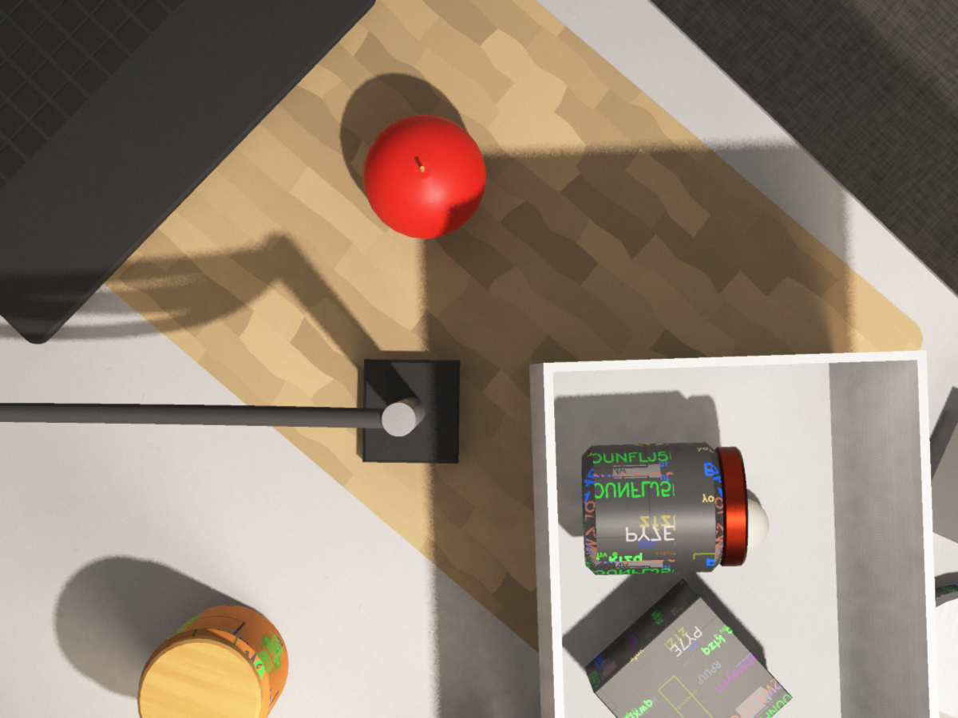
- camera depth of the box at pixel (683, 666): 100 centimetres
- measured depth of the jar at pixel (663, 508): 98 centimetres
- the point at (503, 542) depth (from camera): 109 centimetres
